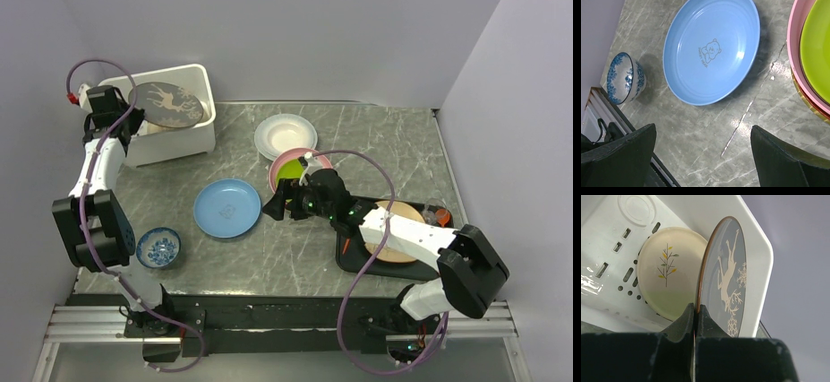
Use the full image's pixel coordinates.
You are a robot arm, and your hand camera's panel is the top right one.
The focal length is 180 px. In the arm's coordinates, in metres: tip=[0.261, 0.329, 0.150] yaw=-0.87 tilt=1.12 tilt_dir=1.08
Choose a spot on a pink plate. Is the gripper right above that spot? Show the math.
Pink plate: at (794, 43)
Where the gripper would land: (764, 127)
Error right in the picture ~ 0.055 m
Error up in the picture ~ 0.092 m
Picture right, in the arm's axes = (cos(yaw), sin(yaw)) = (cos(-0.87), sin(-0.87)) = (0.645, -0.764)
Picture up, in the arm's axes = (-sin(yaw), cos(yaw)) = (0.764, 0.645)
Move = error right * picture right + error up * picture up = 0.055 * (0.645, -0.764) + 0.092 * (0.764, 0.645) = (0.106, 0.017) m
New position = tip + move = (0.261, 0.329) + (0.106, 0.017) = (0.367, 0.346) m
Length of the move = sqrt(0.106**2 + 0.017**2) = 0.107 m
Lined up (within 0.02 m)? 0.107 >= 0.02, so no
